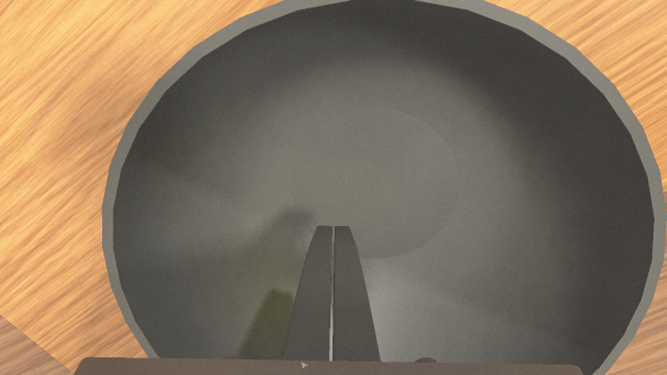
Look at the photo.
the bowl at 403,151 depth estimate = 0.200 m
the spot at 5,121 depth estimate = 0.207 m
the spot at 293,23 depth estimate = 0.151 m
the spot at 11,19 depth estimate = 0.191 m
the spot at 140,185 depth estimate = 0.166 m
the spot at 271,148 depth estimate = 0.200 m
